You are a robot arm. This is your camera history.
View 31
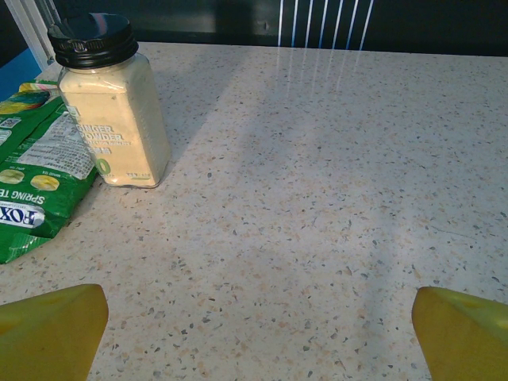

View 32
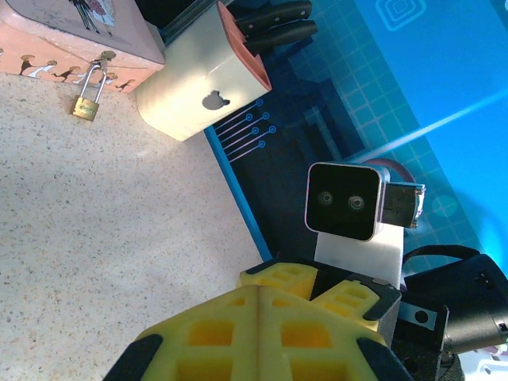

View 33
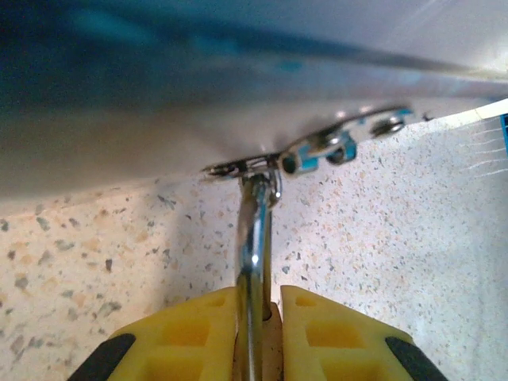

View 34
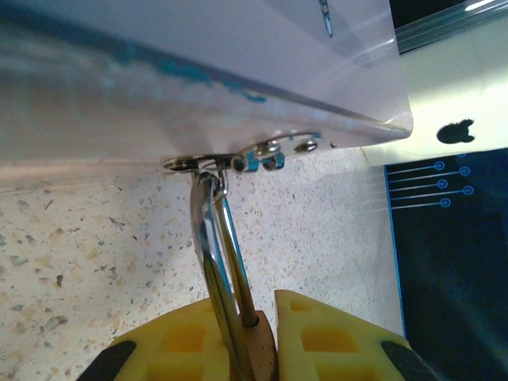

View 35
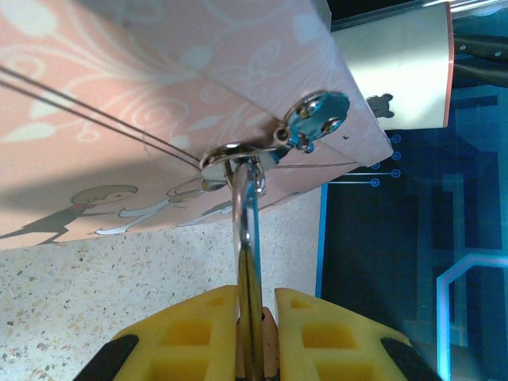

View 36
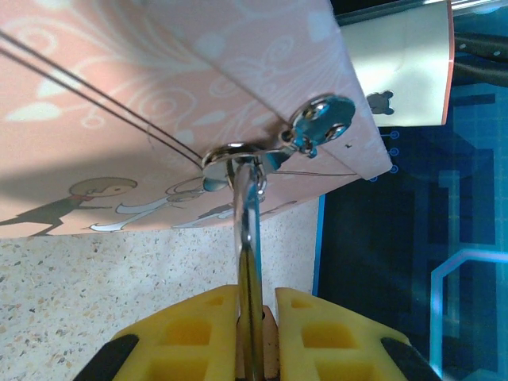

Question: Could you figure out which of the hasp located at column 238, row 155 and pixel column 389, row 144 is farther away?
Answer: Pixel column 389, row 144.

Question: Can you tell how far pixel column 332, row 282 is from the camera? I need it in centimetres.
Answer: Approx. 63.3 cm.

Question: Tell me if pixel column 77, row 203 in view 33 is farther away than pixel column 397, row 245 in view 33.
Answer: Nope.

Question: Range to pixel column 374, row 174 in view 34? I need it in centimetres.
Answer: Approx. 50.1 cm.

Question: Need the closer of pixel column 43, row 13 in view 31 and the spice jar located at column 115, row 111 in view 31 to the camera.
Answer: The spice jar located at column 115, row 111 in view 31.

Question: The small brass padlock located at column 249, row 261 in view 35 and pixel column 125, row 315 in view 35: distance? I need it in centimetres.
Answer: Approx. 16.5 cm.

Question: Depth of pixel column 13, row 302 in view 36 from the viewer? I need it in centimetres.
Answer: Approx. 14.0 cm.

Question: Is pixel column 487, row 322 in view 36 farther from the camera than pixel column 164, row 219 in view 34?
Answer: Yep.

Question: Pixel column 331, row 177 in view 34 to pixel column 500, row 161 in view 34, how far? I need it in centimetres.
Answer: Approx. 42.7 cm.

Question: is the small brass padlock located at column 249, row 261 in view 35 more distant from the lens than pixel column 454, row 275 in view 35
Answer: Nope.

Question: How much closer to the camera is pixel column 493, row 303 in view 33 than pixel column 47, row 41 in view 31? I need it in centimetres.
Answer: 10.7 cm.

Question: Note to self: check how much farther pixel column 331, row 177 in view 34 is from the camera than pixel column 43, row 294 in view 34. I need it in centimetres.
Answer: Approx. 23.0 cm.

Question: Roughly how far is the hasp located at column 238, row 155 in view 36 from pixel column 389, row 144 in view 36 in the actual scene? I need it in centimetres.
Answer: Approx. 64.2 cm.

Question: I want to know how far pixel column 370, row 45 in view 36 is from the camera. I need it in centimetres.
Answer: Approx. 40.7 cm.

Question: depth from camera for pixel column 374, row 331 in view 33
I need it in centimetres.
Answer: Approx. 6.5 cm.

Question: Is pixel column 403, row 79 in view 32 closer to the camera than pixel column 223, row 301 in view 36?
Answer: Nope.

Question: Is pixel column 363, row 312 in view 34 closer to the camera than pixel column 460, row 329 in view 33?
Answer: Nope.

